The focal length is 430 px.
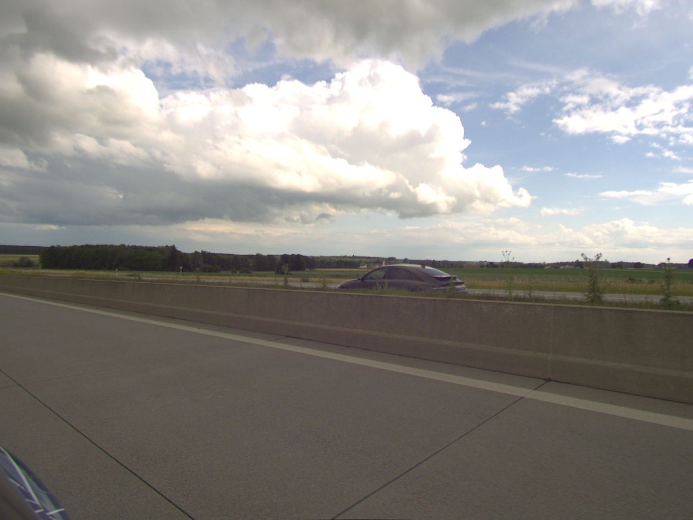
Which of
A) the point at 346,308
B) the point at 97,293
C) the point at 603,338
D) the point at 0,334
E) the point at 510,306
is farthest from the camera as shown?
the point at 97,293

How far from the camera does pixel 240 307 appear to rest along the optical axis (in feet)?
32.8

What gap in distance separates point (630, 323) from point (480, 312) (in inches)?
71.8

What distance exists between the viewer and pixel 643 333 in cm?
464

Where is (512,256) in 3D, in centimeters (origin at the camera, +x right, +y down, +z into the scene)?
(287, -6, 735)

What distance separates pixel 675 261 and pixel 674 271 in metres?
0.11

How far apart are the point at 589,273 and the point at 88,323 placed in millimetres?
11637

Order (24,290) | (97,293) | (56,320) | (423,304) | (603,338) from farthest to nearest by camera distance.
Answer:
(24,290) > (97,293) > (56,320) > (423,304) > (603,338)

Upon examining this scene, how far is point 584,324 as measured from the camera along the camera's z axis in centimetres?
507

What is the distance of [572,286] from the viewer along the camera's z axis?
33.5 ft

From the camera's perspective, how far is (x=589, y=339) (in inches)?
196

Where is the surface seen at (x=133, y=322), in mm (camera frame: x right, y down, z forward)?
(-5558, 1575, 11522)

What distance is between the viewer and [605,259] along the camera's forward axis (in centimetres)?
659

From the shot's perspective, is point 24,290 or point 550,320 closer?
point 550,320

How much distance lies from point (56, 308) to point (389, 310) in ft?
45.5

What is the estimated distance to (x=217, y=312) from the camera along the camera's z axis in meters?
10.6

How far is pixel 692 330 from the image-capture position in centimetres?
438

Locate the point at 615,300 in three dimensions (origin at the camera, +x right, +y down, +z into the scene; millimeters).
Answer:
(3361, 497, 5265)

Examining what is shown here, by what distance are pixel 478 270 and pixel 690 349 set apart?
7.54 metres

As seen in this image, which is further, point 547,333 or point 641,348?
point 547,333

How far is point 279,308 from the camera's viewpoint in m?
9.09

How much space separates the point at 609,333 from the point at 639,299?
65 centimetres

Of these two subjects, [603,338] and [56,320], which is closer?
[603,338]
